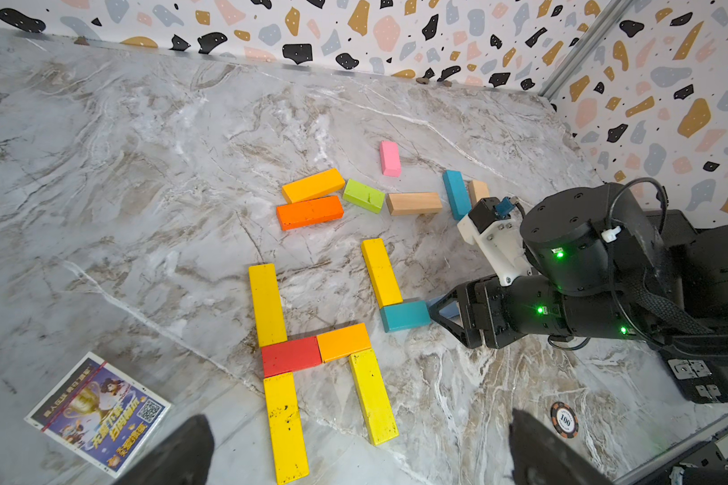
Measured sideways from the fingers, the position of the yellow bar at (282, 409) is 0.08 meters to the left.
For the fingers to line up with the teal block at (401, 317), the hand should shift 0.05 meters to the right.
Along the tool axis, the teal block at (401, 317) sits beyond the tool tip by 0.24 meters.
